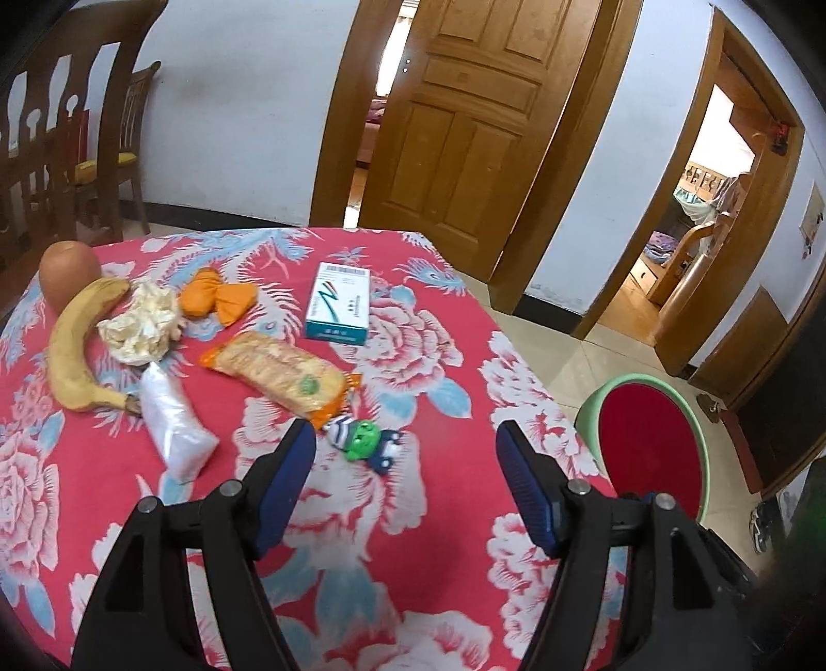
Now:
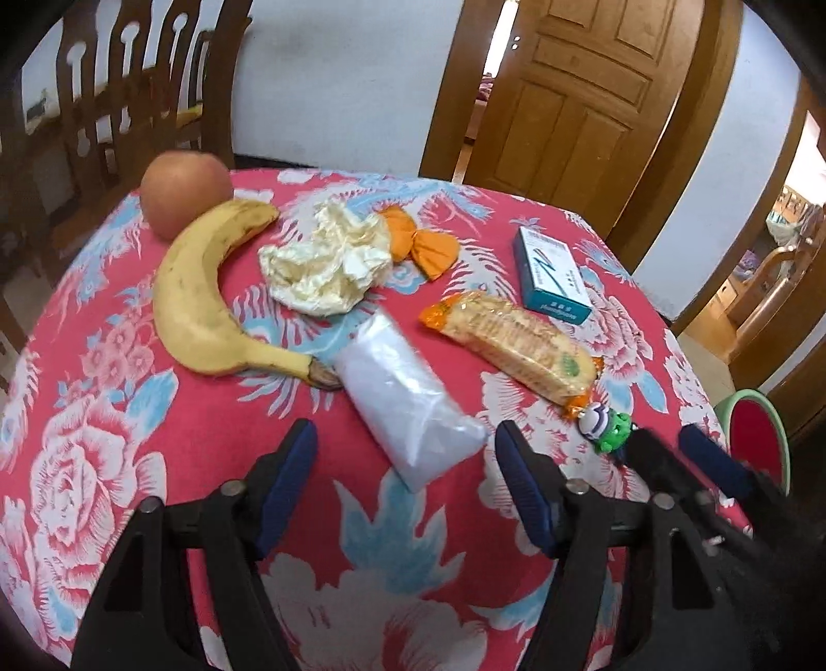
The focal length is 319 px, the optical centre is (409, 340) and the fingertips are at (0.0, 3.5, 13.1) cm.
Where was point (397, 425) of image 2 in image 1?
[157, 436]
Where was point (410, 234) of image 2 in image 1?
[211, 291]
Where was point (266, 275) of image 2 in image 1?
[105, 341]
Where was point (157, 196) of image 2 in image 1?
[49, 281]
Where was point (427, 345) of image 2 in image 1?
[205, 380]
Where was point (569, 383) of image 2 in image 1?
[305, 401]
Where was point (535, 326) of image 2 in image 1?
[285, 356]
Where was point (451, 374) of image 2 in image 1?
[219, 401]
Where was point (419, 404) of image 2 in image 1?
[169, 423]
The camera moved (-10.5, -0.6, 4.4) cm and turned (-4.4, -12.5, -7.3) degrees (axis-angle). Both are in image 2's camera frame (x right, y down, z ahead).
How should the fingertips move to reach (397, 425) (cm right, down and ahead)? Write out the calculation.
In image 1: (157, 436)
Lens distortion: too large to triangulate
Depth by eye ≈ 11.3 cm
Right of the camera = (x − centre x) × depth / focal length = (397 − 409) × 11.3 / 319 = -0.4 cm
Down from the camera = (y − centre y) × depth / focal length = (425 − 340) × 11.3 / 319 = 3.0 cm
From the fingertips = (right, down, depth) − fingertips = (-0.4, 3.0, 11.3) − (0.0, 3.5, 13.1) = (-0.4, -0.5, -1.8) cm
Would closing now pinch that exact spot? yes
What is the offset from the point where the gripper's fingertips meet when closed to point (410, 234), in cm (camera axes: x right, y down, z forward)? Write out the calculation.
In image 1: (211, 291)
Lens distortion: too large to triangulate
Depth by eye ≈ 20.4 cm
Right of the camera ≈ 0.1 cm
Down from the camera ≈ -7.1 cm
From the fingertips = (right, down, depth) − fingertips = (0.1, -7.1, 20.4) − (0.0, 3.5, 13.1) = (0.1, -10.6, 7.3) cm
Would closing now pinch that exact spot? no
